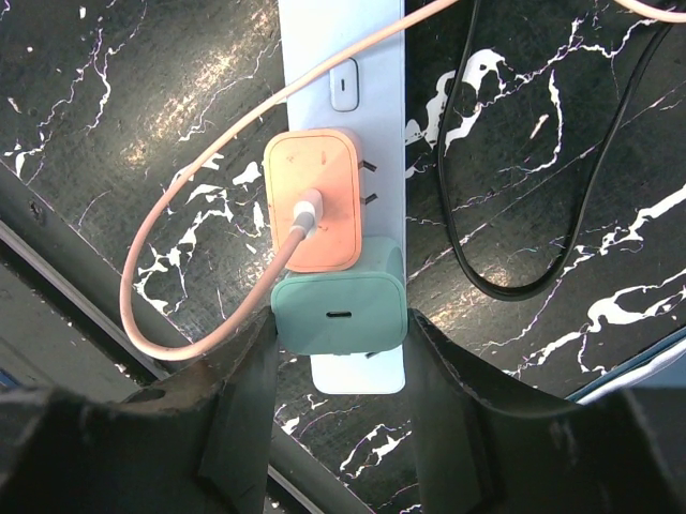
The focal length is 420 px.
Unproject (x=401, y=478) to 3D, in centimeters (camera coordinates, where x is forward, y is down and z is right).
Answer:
(25.0, 13.0, 3.3)

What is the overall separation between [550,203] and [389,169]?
81 millimetres

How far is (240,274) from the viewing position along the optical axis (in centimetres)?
21.1

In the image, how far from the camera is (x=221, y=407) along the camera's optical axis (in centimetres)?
7.8

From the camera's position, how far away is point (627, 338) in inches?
8.25

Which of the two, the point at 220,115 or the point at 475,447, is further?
the point at 220,115

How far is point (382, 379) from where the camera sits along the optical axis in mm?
194

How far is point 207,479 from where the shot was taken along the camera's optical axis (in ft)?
0.228

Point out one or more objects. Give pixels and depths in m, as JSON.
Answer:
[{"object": "pale blue power strip", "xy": [374, 118], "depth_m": 0.155}, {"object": "orange plug", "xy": [313, 214], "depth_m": 0.107}, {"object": "teal plug", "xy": [340, 311], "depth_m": 0.130}]

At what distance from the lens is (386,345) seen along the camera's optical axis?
13.3 cm

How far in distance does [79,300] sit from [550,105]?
255 mm

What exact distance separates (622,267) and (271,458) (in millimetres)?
222

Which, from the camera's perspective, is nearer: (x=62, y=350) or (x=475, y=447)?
(x=475, y=447)

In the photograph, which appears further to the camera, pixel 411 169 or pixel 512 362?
pixel 512 362

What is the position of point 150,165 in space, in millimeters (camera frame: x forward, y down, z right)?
(194, -45, -91)

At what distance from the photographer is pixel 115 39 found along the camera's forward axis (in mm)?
176

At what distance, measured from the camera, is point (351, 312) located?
0.130 m

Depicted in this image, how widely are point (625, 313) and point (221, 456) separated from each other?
0.673 ft
